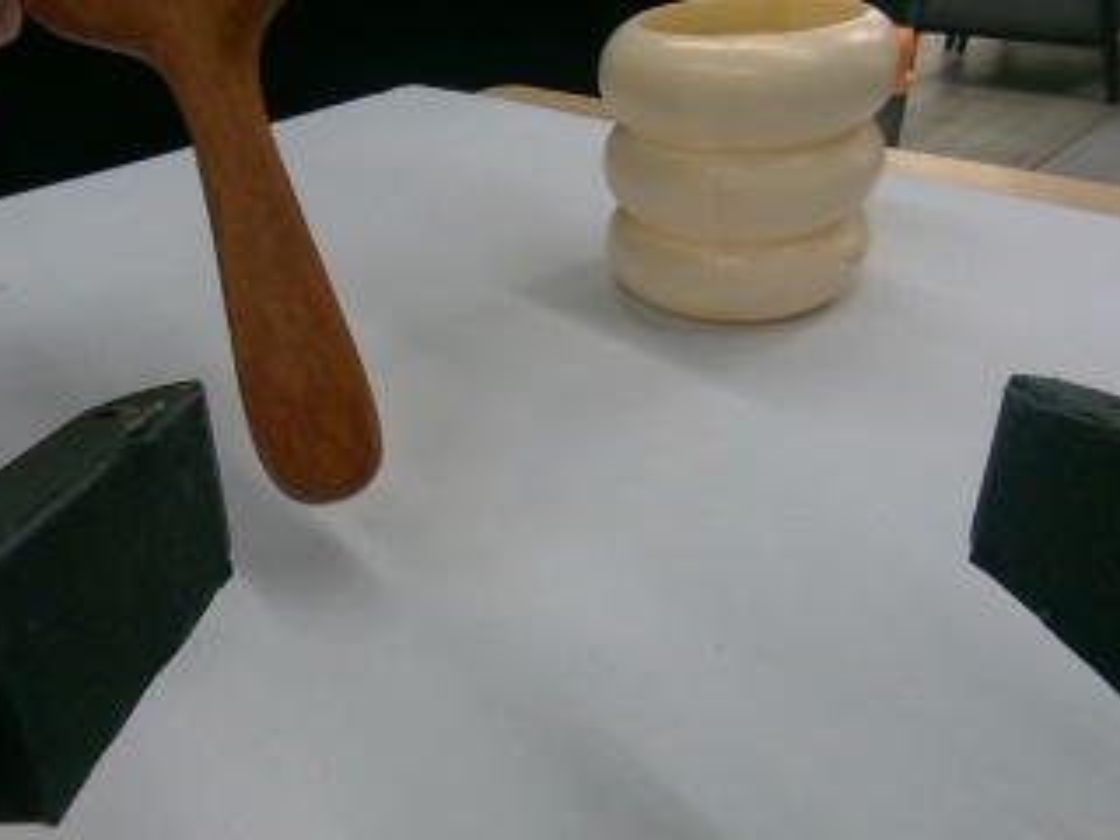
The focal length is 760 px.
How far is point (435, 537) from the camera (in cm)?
21.0
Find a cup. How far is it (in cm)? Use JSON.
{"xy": [747, 159], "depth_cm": 25.0}
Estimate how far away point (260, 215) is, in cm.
16.5
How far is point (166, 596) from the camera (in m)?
0.077
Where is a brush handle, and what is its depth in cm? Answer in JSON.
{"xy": [278, 295], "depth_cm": 16.7}
